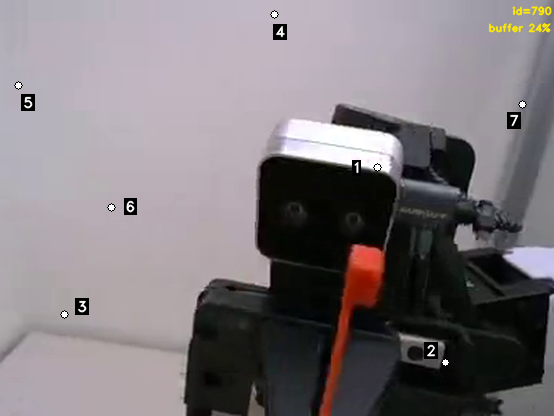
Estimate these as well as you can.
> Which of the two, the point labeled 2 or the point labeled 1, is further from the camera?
The point labeled 2.
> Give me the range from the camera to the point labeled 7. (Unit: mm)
About 830 millimetres.
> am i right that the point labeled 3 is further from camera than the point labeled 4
Yes.
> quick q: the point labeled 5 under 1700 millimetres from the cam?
Yes.
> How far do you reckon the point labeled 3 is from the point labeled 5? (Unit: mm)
About 396 millimetres.
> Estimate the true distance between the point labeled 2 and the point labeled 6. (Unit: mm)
About 803 millimetres.
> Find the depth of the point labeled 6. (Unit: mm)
About 919 millimetres.
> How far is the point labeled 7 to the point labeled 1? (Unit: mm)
About 772 millimetres.
